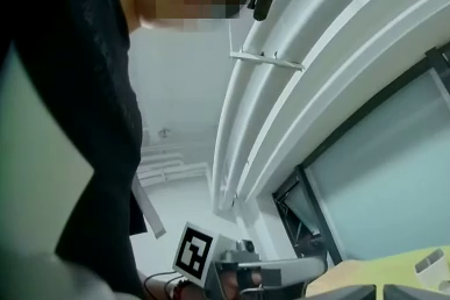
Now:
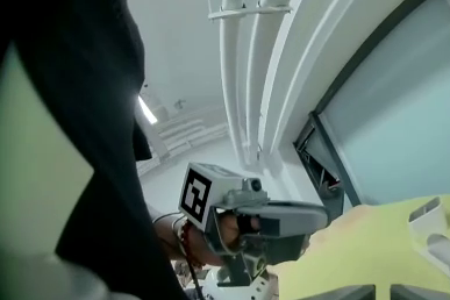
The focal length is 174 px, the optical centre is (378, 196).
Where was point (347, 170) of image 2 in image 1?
[328, 224]
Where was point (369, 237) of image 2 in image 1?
hidden
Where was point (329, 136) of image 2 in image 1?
[313, 190]
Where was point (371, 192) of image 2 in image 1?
[352, 248]
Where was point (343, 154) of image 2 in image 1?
[326, 208]
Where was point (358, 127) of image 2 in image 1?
[345, 184]
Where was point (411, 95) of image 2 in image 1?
[398, 159]
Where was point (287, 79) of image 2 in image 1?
[281, 131]
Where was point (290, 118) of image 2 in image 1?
[276, 168]
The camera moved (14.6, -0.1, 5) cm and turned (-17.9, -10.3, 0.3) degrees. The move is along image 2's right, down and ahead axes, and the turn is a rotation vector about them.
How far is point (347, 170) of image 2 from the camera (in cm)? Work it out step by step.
In image 1: (328, 224)
Lens distortion: small
With the camera's turn undone = (328, 224) rotated by (17.9, 10.3, -0.3) degrees = (361, 169)
Shift in x = 361 - 347 = 14 px
Pixels from centre = 361 - 378 = -17 px
Depth = (focal length × move right - pixels from centre × move ahead) / shift = (174 × 14.6 - (-17) × 5) / 14 = (2540.4 - (-85)) / 14 = 2625.4 / 14 = 187.5 cm
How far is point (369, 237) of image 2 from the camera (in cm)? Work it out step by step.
In image 1: hidden, so can't triangulate
Depth by eye ≈ 70.3 cm
